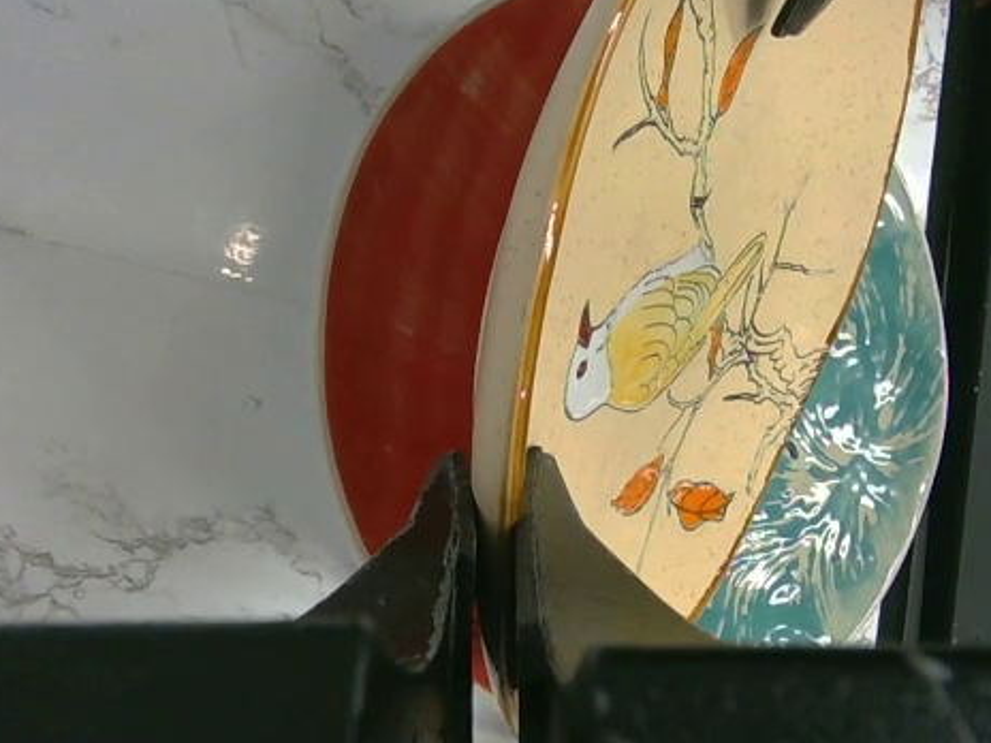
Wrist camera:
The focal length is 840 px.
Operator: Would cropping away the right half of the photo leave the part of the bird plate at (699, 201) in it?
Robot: No.
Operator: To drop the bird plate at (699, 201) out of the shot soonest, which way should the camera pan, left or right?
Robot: Left.
